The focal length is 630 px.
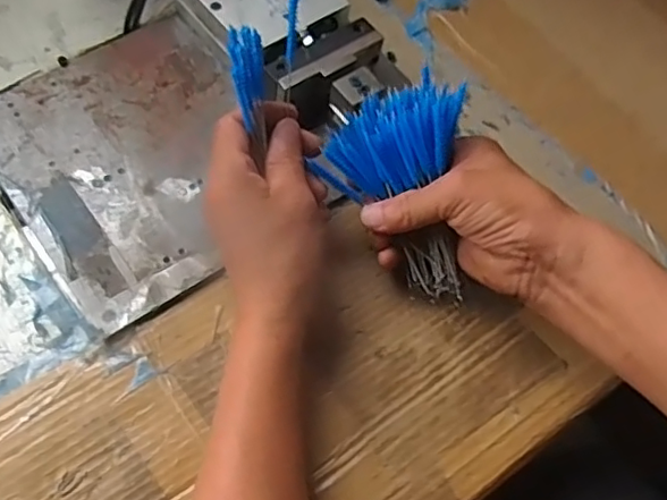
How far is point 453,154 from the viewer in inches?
16.37

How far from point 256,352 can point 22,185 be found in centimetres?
23.1

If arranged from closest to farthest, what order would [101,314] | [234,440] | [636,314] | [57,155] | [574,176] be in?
1. [234,440]
2. [636,314]
3. [101,314]
4. [57,155]
5. [574,176]

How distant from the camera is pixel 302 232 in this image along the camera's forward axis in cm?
37.0

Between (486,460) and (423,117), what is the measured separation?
0.710 ft

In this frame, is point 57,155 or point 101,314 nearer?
point 101,314

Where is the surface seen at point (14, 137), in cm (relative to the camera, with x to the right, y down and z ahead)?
(-24.2, -8.5, 46.2)

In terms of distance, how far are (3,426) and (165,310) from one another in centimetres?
12.4

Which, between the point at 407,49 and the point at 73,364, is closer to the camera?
the point at 73,364

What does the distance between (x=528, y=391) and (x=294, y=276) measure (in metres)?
0.182

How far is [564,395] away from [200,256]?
0.259 metres

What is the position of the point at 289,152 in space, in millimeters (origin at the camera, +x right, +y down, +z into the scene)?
(-29, -60, 402)

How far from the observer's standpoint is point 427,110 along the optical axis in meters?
0.407

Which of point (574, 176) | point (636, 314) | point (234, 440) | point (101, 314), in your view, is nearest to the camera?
point (234, 440)

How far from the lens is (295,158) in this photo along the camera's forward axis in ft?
1.317

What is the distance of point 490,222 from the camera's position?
1.255ft

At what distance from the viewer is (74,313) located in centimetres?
40.9

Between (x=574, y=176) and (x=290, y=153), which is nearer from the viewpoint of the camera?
(x=290, y=153)

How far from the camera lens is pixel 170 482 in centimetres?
36.2

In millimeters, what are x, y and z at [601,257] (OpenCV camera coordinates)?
(144, 6, 369)

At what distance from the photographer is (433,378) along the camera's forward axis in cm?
42.2

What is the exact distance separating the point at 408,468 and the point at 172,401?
153mm

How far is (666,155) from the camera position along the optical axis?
537 millimetres
